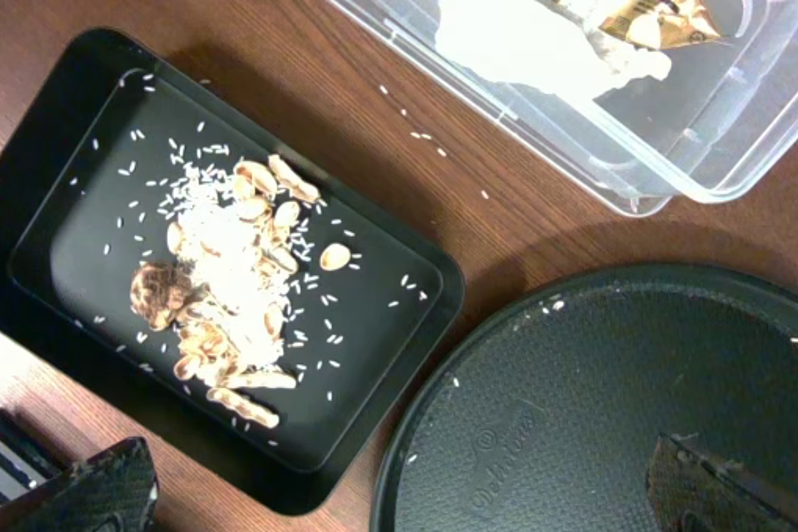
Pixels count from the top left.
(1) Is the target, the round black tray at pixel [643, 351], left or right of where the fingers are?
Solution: Right.
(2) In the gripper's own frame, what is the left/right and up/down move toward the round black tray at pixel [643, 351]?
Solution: 15.7 centimetres to the right and 11.6 centimetres down.
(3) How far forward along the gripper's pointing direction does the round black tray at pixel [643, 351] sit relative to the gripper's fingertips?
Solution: Approx. 21.1 centimetres.
